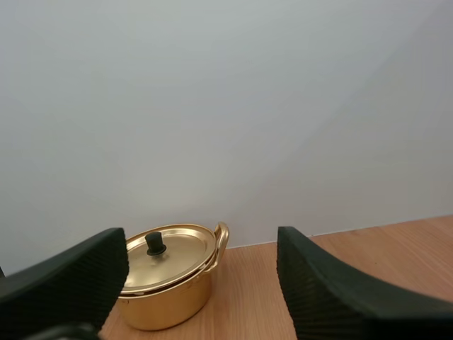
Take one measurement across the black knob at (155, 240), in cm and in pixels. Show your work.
Physical span ≈ 3.2 cm
Endpoints: (154, 231), (157, 254)
Apparent span = √((157 - 154)² + (254 - 231)²) = 23 px
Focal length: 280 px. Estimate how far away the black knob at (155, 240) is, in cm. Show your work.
Depth = focal length × physical span / apparent span = 280 × 3.2 / 23 = 39.0 cm
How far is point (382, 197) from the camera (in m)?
0.491
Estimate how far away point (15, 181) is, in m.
0.476
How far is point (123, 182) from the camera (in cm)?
48.1
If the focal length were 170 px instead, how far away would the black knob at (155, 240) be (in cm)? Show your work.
Depth = focal length × physical span / apparent span = 170 × 3.2 / 23 = 23.7 cm
